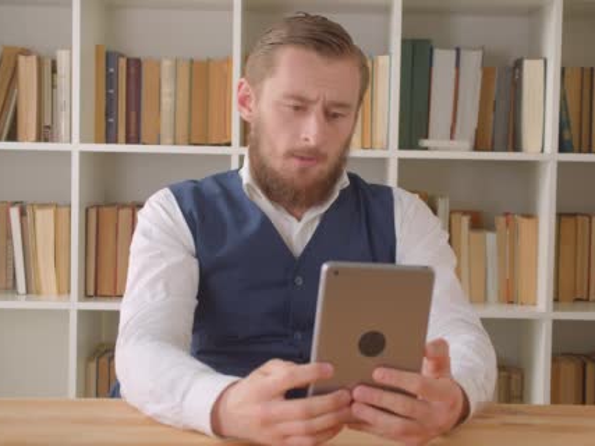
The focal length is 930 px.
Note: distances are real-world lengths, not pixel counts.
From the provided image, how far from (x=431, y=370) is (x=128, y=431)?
0.40 meters

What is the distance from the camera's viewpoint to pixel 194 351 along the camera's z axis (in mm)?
1779

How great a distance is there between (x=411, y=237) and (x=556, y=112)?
101cm

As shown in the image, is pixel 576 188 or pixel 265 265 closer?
pixel 265 265

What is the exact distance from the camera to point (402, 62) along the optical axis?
8.84 ft

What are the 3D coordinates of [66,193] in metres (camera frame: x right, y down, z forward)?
(-0.75, -0.10, 3.00)

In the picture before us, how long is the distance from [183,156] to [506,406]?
1839mm

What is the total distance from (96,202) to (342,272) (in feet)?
6.54

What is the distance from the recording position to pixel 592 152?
2.80 m

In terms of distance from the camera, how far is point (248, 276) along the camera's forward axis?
1.74 m

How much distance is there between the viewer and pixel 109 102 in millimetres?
2764

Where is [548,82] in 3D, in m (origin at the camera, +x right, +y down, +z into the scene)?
(0.73, -0.41, 2.66)

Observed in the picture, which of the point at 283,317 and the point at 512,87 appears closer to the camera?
the point at 283,317

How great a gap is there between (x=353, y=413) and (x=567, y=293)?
192cm

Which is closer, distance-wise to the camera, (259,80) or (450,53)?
(259,80)

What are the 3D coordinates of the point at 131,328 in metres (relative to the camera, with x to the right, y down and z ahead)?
(-0.26, 0.17, 1.47)

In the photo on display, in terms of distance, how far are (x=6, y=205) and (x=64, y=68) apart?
452 mm

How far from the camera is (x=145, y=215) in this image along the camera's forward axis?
68.8 inches

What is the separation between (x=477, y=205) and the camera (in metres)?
3.00

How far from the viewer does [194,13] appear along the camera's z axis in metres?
2.95

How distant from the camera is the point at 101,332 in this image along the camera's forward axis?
9.85 feet
